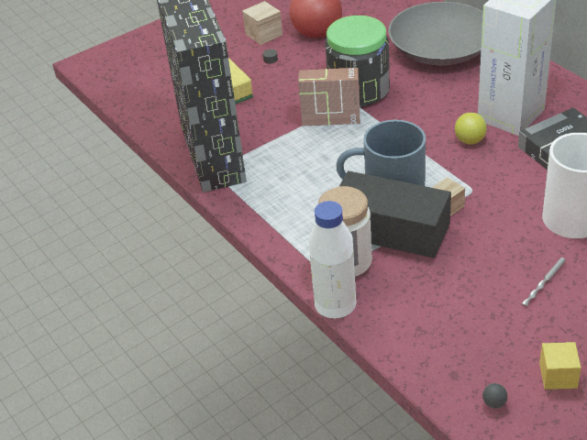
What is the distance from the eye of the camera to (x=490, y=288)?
117.0 centimetres

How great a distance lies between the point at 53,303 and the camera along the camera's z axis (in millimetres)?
2270

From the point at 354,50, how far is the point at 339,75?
41 mm

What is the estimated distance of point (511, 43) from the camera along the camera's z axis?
129.0 centimetres

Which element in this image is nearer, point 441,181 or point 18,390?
point 441,181

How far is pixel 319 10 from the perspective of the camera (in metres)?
1.541

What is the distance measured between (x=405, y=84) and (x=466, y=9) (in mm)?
184

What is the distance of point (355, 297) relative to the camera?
3.802ft

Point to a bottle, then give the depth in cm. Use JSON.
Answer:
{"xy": [332, 262], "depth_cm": 109.5}

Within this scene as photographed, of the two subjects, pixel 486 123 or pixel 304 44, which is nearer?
pixel 486 123

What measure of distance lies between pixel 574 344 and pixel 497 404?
0.107 metres

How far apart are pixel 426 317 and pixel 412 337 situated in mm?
35

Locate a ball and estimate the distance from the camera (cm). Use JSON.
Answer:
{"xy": [470, 128], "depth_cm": 133.9}

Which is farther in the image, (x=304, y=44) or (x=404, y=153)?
(x=304, y=44)

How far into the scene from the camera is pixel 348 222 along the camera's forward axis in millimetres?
1135

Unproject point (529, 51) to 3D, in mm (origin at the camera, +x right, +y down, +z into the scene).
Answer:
(302, -216, 1289)

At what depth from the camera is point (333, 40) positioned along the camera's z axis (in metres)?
1.394

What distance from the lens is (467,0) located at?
5.901ft

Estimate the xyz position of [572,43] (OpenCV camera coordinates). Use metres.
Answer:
(0.452, -0.286, 1.627)
